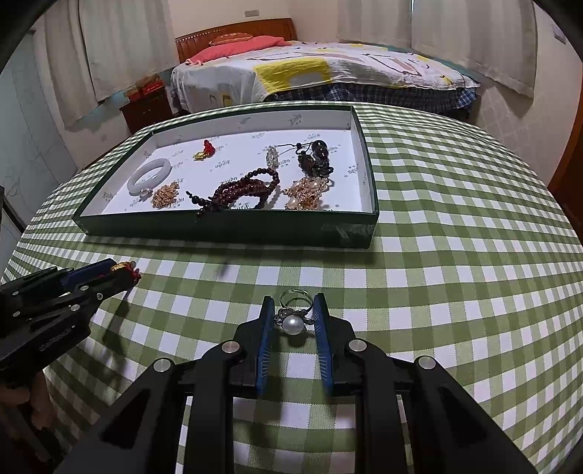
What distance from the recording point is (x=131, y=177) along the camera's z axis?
0.26 m

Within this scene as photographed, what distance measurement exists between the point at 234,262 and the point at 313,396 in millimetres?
104

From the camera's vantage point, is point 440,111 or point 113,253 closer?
point 113,253

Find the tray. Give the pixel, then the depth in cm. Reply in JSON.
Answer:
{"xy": [224, 228], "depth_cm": 15.8}

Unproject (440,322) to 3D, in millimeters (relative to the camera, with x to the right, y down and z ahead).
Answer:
(94, 53, 114)

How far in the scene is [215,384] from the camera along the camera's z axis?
5.6 centimetres

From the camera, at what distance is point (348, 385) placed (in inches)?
2.35

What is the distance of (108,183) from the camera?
24.2cm

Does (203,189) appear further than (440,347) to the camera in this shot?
Yes

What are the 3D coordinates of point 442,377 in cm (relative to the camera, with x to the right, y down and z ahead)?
(5.0, 4.5, 5.2)

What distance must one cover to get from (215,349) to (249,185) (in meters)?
0.16

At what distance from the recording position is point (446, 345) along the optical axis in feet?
0.34

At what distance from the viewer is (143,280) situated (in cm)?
15.8

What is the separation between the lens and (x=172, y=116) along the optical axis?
5.804 feet

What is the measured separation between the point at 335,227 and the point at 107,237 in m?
0.25

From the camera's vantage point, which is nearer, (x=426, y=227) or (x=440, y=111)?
(x=426, y=227)

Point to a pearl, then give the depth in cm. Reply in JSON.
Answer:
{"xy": [293, 325], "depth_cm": 11.1}

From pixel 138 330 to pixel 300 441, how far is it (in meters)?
0.13

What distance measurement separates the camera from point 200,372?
2.36 inches
